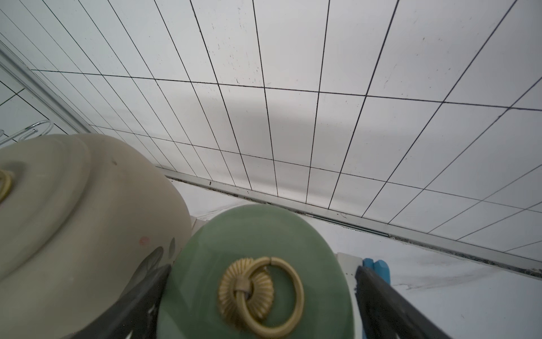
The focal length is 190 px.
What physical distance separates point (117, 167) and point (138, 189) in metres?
0.016

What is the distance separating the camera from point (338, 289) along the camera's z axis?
7.2cm

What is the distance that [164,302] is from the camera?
0.252 ft

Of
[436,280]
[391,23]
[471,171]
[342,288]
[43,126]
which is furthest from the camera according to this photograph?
[43,126]

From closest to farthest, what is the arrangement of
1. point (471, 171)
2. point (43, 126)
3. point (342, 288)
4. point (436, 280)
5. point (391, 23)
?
point (342, 288)
point (391, 23)
point (471, 171)
point (436, 280)
point (43, 126)

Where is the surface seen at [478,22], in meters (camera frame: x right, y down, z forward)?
(0.180, -0.115, 0.158)

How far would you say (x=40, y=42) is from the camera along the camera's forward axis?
36.1 centimetres

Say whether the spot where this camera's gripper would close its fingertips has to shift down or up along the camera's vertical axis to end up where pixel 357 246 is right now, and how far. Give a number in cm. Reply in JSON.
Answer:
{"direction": "down", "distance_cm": 10.5}

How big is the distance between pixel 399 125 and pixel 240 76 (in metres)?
0.227

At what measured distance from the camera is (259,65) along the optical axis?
25.2 cm

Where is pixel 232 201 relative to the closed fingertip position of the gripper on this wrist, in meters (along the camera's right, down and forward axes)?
(-0.086, 0.031, 0.425)

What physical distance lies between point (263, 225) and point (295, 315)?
0.034 metres

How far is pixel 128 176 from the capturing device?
0.361 ft

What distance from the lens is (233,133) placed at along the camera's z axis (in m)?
0.379

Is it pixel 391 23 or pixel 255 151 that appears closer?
pixel 391 23

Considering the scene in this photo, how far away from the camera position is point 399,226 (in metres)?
0.438

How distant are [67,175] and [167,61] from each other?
0.266 meters

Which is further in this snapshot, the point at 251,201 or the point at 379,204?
the point at 251,201

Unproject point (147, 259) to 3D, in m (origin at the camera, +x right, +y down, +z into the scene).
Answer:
(-0.069, 0.050, 0.112)

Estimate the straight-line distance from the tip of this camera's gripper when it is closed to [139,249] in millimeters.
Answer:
72

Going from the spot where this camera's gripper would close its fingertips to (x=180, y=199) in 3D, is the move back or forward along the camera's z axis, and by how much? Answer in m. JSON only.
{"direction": "forward", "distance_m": 0.064}

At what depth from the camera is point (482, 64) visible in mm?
177

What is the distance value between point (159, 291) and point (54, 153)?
0.086 meters

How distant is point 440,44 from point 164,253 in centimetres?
28.5

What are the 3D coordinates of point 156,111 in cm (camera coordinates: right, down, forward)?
(-23.0, -11.8, 40.8)

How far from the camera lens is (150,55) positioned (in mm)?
298

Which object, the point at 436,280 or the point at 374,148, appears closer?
the point at 374,148
